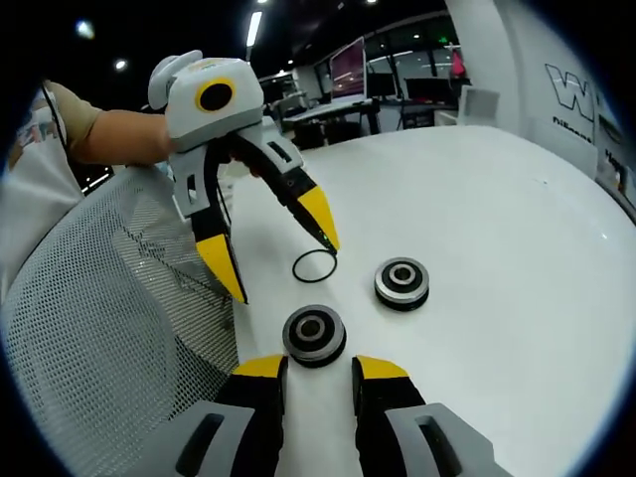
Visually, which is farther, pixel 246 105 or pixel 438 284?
pixel 438 284

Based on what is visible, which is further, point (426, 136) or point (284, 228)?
point (426, 136)

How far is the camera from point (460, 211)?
0.705ft

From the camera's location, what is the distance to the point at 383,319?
145 mm

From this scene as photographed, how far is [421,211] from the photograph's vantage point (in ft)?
0.75

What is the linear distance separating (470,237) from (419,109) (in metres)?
1.97

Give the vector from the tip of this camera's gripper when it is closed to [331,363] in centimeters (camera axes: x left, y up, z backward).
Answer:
(-0.3, -1.3, -0.3)

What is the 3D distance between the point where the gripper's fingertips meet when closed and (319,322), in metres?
0.02

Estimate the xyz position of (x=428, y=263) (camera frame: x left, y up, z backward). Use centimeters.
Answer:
(-9.7, -1.0, -17.1)

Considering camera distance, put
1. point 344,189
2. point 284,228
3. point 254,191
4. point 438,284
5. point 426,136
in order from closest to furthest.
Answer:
point 438,284 → point 284,228 → point 344,189 → point 254,191 → point 426,136

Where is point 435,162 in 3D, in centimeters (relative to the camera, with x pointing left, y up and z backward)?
(-22.3, 17.4, -33.5)

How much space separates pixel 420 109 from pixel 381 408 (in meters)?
2.16

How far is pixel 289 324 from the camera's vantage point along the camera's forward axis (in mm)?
140

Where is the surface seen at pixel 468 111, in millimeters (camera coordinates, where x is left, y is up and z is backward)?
(-1141, 1085, -1039)

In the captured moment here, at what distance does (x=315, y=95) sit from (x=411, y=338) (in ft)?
17.09

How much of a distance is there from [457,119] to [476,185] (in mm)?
1480

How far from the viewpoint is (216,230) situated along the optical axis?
126 mm

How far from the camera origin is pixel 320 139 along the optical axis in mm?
2816

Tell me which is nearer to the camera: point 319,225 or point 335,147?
point 319,225

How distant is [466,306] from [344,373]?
0.10 metres

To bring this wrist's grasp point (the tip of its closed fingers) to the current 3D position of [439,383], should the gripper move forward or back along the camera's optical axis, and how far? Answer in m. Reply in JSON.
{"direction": "back", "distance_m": 0.027}

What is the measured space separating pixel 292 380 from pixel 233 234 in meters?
0.22

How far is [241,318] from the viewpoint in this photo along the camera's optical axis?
17.2 centimetres

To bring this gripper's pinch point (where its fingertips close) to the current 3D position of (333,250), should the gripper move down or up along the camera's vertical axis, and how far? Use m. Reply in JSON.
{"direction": "up", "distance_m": 0.063}

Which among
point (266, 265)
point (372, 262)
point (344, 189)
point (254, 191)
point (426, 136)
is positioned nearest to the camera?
point (372, 262)

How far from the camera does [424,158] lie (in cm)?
35.6

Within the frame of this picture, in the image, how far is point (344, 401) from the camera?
4.19 inches
